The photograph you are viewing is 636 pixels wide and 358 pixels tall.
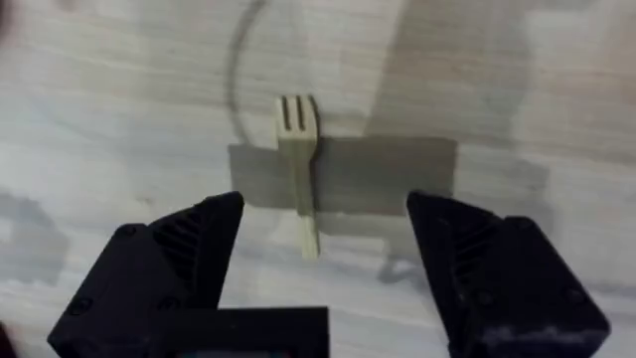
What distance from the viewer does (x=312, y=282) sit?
26.9cm

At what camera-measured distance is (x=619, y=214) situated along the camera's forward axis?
0.208 m

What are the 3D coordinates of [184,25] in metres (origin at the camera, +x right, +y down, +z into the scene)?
(-0.076, -0.082, 0.200)

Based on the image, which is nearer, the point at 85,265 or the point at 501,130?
the point at 501,130

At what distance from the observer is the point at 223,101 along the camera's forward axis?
21.7 cm

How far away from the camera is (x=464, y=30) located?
0.180 metres

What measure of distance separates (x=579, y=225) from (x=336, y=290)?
162 millimetres

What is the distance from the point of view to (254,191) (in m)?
0.241

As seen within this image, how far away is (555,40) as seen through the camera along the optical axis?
0.175 metres

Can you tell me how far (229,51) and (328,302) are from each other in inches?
7.49

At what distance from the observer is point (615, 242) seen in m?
0.216

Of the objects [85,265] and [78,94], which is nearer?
[78,94]

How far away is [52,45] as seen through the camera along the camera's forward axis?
0.715 ft

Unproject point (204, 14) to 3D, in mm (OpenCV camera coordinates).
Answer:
(-64, -86, 196)

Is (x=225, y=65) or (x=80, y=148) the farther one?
(x=80, y=148)

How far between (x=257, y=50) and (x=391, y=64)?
0.073 meters

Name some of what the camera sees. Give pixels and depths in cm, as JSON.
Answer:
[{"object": "fork", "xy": [297, 166], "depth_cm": 22.1}]

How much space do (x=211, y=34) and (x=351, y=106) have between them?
8.7cm
